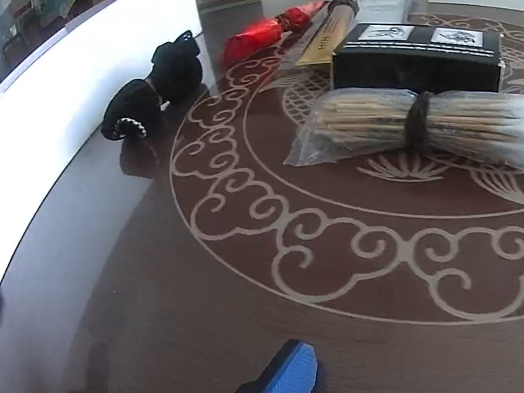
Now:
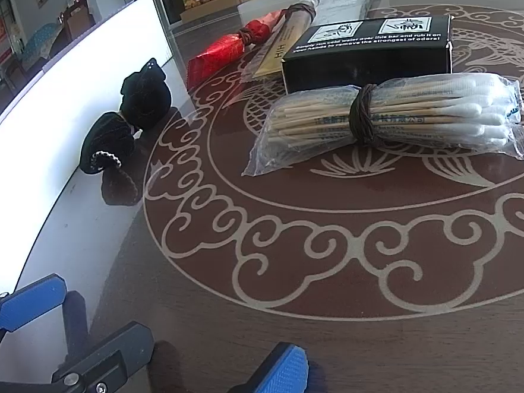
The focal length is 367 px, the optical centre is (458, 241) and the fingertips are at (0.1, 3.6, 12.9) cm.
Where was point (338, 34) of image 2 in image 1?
[390, 36]
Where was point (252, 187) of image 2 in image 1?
[293, 177]
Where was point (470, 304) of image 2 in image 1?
[516, 316]
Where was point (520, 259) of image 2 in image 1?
out of view
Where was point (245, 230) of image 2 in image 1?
[286, 220]
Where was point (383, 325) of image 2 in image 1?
[433, 329]
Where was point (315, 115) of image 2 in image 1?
[369, 114]
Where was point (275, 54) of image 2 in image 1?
[319, 45]
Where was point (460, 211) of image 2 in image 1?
[507, 227]
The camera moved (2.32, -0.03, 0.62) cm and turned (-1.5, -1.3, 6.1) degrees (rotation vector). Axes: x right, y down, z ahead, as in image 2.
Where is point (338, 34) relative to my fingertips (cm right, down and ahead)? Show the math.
In image 1: (390, 36)
Lens distortion: too large to triangulate
Estimated depth ≈ 19.5 cm
Right of the camera ≈ -7.5 cm
Down from the camera ≈ -13.0 cm
From the fingertips = (right, down, depth) - fingertips = (-7.5, -13.0, 19.5) - (0.1, 3.6, 12.9) = (-7.6, -16.6, 6.6) cm
Would closing now pinch that exact spot? no
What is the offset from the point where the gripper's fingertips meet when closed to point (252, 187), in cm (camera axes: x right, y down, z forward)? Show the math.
In image 1: (293, 177)
Lens distortion: too large to triangulate
Estimated depth ≈ 16.5 cm
Right of the camera ≈ -10.6 cm
Down from the camera ≈ -2.7 cm
From the fingertips = (right, down, depth) - fingertips = (-10.6, -2.7, 16.5) - (0.1, 3.6, 12.9) = (-10.7, -6.3, 3.6) cm
Would closing now pinch that exact spot? no
